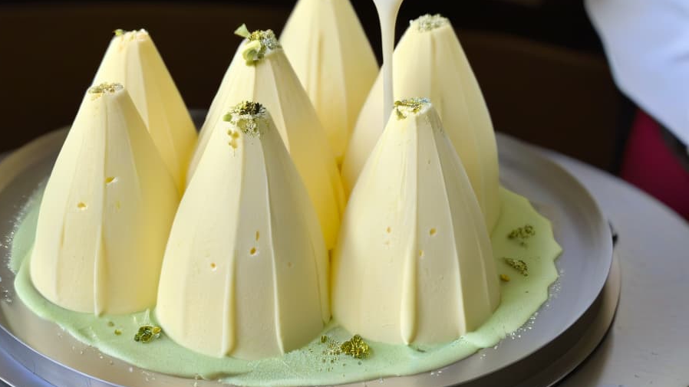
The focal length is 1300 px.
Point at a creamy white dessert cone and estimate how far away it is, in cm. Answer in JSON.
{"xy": [244, 247], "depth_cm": 75.7}
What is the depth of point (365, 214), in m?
0.79
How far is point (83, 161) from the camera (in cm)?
80.2
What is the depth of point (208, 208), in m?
0.77
